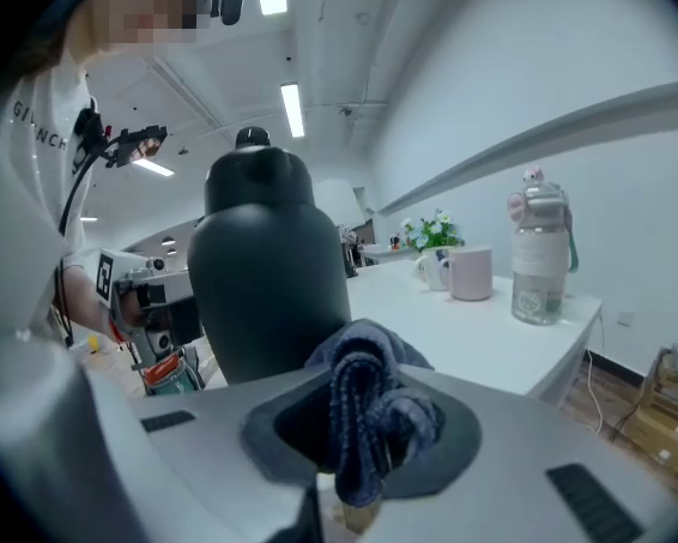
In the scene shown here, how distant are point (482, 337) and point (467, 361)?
52 millimetres

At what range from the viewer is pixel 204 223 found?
4.44 inches

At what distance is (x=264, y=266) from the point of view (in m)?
0.107

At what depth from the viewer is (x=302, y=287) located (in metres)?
0.116

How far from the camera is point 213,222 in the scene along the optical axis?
107 mm

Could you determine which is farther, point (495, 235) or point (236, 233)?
point (495, 235)

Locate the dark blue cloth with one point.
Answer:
[368,408]

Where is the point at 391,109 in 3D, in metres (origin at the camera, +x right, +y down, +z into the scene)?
(0.778, -2.667, 2.287)

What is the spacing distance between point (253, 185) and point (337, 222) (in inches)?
20.42

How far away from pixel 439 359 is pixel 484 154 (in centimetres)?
184.4

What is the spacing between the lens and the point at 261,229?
4.19 inches

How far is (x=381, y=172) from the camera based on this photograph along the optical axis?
130.94 inches

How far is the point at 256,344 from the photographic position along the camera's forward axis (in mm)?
108

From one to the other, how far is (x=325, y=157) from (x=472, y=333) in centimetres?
460.2

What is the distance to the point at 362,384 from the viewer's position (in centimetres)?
7.8

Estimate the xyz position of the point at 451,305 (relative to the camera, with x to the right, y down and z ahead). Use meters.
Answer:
(0.199, 0.061, 0.282)

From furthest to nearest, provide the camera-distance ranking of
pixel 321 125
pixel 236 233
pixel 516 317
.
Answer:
pixel 321 125 > pixel 516 317 > pixel 236 233

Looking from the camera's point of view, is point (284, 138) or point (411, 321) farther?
point (284, 138)
